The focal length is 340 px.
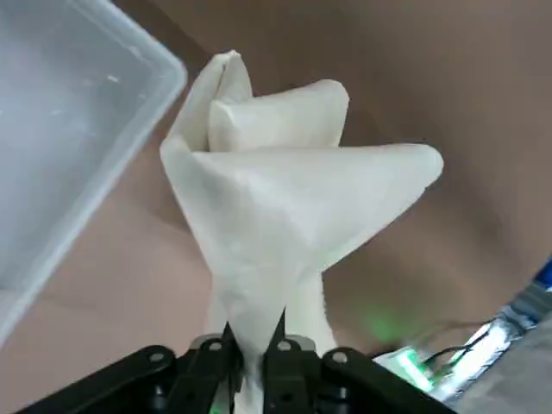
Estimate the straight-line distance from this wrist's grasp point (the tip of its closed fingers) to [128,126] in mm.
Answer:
280

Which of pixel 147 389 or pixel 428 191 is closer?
pixel 147 389

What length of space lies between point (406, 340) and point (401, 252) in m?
0.217

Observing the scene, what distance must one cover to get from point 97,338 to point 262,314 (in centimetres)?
40.9

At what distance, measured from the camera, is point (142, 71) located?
335 mm

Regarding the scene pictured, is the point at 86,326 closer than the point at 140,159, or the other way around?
the point at 140,159

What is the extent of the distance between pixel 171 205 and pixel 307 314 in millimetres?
285

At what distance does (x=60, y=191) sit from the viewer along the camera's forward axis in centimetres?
35.4

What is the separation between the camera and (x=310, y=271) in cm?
13.1

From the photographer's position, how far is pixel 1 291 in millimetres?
358

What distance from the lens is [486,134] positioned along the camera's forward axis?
0.510m

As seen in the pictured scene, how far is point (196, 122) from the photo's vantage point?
0.124 metres

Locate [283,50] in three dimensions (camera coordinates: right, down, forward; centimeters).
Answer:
(0.6, -17.7, 36.6)

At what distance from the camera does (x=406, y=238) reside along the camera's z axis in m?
0.541

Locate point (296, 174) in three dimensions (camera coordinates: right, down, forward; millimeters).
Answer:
(7, -13, 119)

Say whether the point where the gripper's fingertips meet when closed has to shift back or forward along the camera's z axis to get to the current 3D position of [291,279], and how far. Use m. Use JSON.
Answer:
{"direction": "back", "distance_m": 0.028}

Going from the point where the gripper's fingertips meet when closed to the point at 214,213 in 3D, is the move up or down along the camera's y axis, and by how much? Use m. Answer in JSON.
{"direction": "up", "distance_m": 0.050}

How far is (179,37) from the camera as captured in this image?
1.084 feet

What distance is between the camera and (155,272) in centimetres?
42.4

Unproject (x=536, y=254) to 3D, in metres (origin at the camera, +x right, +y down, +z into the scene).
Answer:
(0.533, 0.089, 0.682)

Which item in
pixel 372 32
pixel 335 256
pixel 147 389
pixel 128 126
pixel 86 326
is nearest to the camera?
pixel 147 389

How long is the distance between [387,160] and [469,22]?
0.415 metres

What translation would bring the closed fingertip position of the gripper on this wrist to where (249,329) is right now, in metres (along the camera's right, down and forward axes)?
(-0.002, -0.009, -0.038)

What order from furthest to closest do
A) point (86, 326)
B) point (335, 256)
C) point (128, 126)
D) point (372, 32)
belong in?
point (86, 326), point (372, 32), point (128, 126), point (335, 256)

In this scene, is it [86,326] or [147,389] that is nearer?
[147,389]

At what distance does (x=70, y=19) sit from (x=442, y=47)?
0.418m

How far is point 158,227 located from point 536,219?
677 mm
